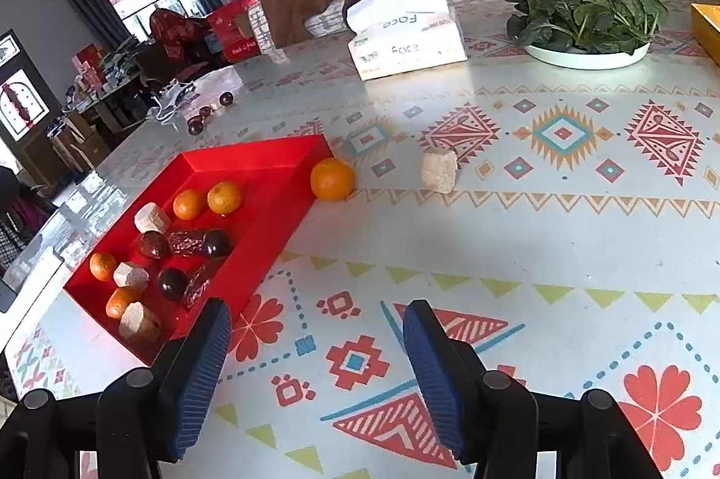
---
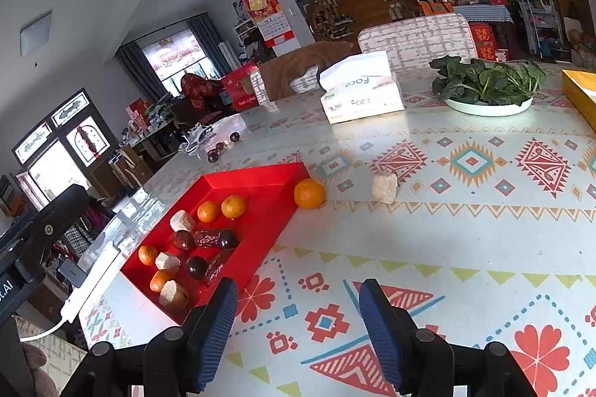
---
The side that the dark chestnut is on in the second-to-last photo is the left.
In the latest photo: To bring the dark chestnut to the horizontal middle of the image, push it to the right.
